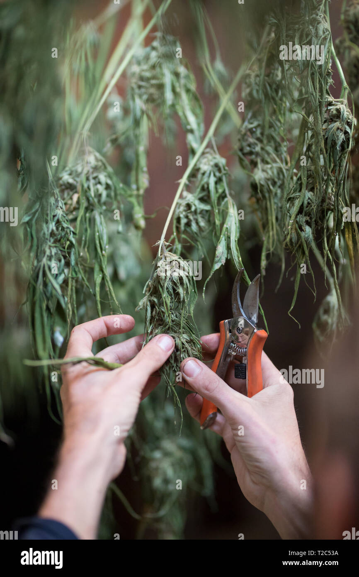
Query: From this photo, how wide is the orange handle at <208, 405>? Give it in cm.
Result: 1.6 cm
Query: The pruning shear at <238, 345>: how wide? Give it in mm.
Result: 50 mm
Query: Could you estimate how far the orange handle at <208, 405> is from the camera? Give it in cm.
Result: 56.4 cm
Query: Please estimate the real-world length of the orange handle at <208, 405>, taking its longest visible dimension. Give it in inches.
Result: 5.2 in
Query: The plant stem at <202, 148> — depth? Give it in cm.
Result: 58.2 cm
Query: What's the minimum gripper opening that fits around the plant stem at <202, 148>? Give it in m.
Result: 0.007 m
